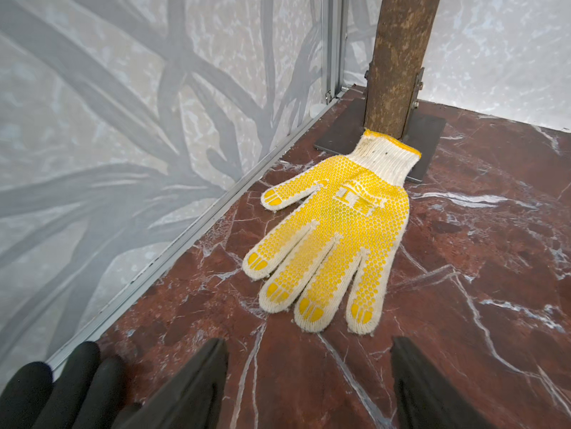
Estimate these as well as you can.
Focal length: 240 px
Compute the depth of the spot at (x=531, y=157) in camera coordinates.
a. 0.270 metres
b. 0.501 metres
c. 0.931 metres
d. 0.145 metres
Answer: a
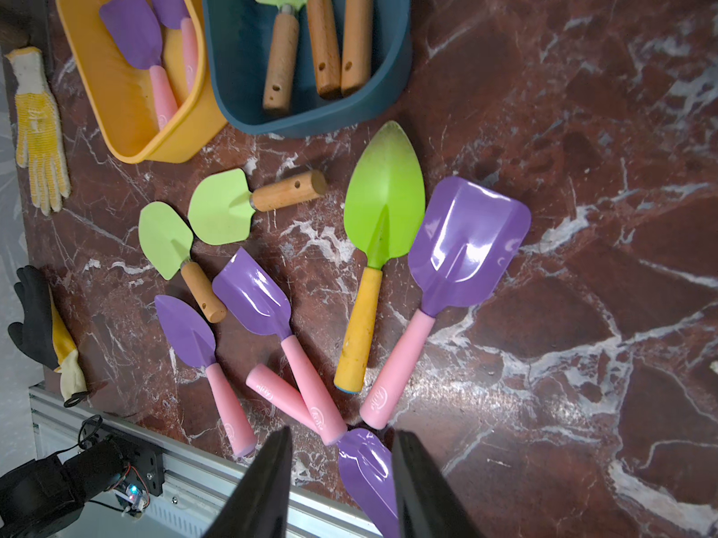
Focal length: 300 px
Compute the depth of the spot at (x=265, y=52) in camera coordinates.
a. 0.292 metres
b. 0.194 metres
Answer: a
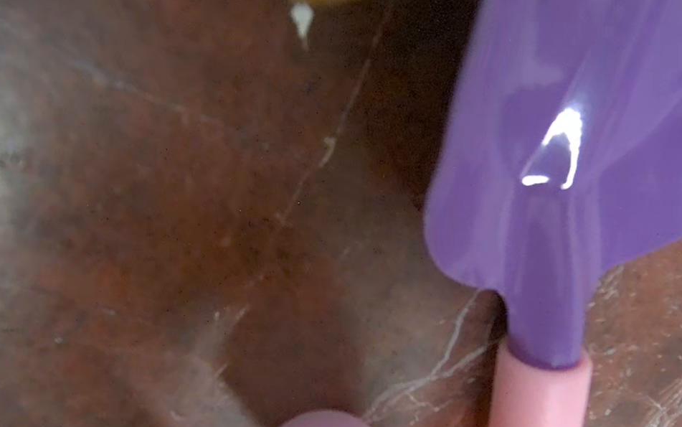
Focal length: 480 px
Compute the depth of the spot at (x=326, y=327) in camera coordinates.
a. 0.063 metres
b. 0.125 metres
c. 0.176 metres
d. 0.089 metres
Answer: d
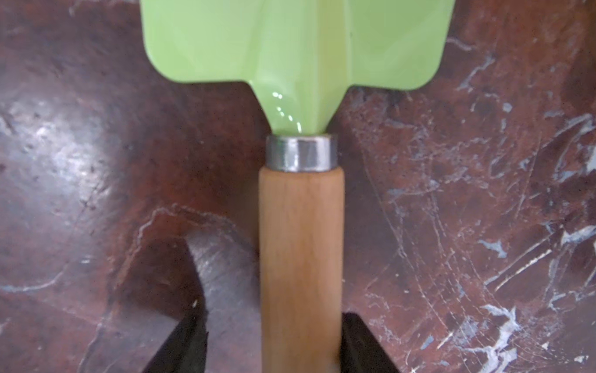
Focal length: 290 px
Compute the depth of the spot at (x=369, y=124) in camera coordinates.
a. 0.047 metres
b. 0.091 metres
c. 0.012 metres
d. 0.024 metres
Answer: b
